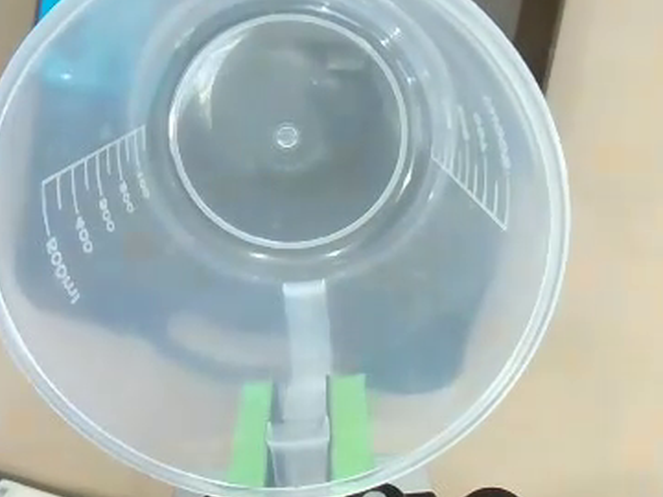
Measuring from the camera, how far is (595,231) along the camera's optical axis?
1.327 feet

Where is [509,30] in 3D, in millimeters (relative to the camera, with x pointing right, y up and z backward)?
(105, 125, -366)

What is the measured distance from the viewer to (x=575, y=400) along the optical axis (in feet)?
1.441

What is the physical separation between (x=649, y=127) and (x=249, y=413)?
0.353 metres

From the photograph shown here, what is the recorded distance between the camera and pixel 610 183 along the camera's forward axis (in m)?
0.396

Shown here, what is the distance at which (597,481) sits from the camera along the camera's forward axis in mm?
460

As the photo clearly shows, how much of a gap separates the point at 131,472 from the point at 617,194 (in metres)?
0.389

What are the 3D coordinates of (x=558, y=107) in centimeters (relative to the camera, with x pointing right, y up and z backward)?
(13.9, 8.4, -38.3)

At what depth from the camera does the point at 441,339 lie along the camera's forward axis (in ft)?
0.429

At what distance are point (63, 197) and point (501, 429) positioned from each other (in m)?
0.393

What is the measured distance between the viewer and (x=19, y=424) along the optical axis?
450 millimetres

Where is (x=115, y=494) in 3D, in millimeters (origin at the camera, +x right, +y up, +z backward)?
(-161, -189, -466)

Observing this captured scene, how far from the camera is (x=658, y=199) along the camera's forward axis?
0.398 meters

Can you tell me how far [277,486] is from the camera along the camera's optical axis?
10.8 cm

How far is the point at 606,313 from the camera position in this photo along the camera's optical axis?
1.382 feet
